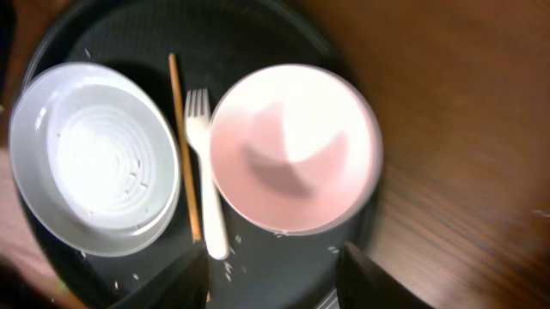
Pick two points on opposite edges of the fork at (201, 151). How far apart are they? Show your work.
True size: about 15.7 cm
Opposite edges: (193, 90), (216, 258)
Size in pixels = sqrt((216 - 193)^2 + (258 - 90)^2) = 170 px
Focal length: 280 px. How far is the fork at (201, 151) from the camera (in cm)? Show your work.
Distance from the camera = focal length * true size / size in pixels = 280 * 15.7 / 170 = 25.9 cm
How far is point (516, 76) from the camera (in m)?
0.20
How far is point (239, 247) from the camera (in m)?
0.26
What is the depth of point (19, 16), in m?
0.27
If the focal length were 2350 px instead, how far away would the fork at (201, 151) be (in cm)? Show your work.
Distance from the camera = focal length * true size / size in pixels = 2350 * 15.7 / 170 = 217.0 cm
